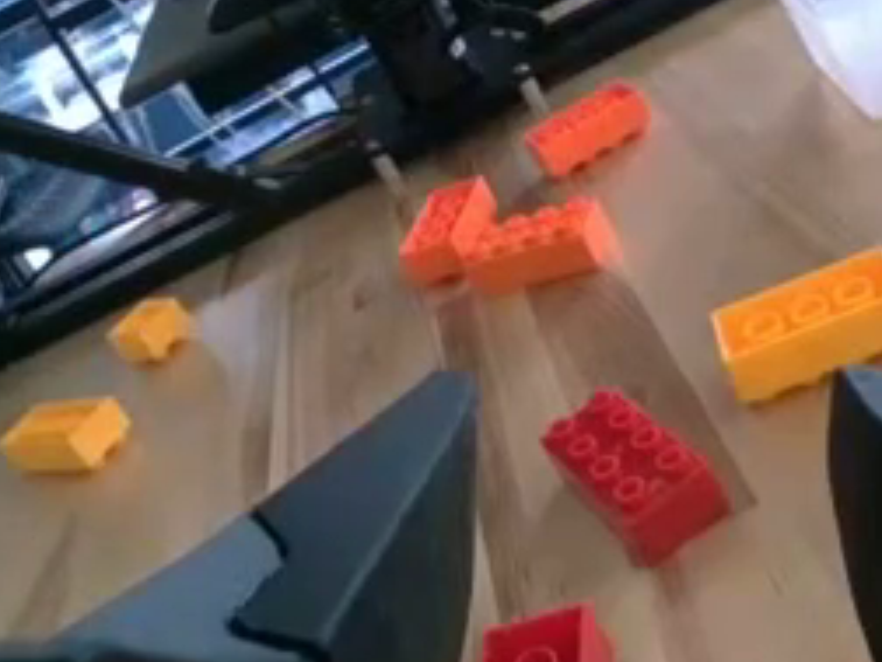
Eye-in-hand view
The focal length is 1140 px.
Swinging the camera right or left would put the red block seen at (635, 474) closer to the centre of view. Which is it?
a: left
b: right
b
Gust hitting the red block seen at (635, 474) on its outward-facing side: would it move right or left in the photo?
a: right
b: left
b
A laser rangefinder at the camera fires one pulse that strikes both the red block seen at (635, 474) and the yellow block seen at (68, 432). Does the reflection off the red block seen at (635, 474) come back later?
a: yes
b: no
b
